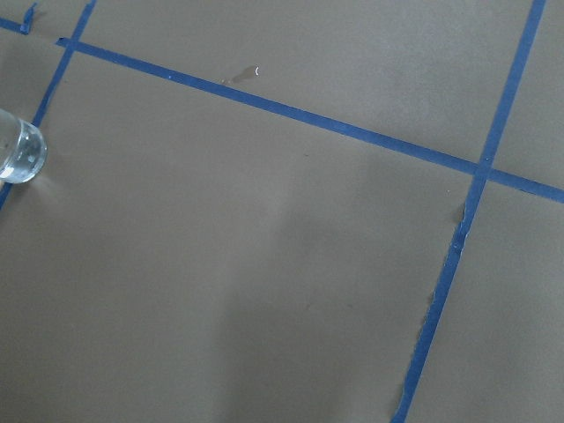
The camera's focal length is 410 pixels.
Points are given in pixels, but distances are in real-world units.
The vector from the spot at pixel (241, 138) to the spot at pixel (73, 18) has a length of 8.7 inches.
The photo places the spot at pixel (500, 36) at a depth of 13.6 inches.
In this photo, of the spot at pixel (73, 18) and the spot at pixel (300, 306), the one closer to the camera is the spot at pixel (300, 306).
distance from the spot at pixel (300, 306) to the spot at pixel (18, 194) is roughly 11.4 inches
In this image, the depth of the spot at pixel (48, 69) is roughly 15.9 inches.
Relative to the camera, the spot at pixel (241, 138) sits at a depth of 14.3 inches.
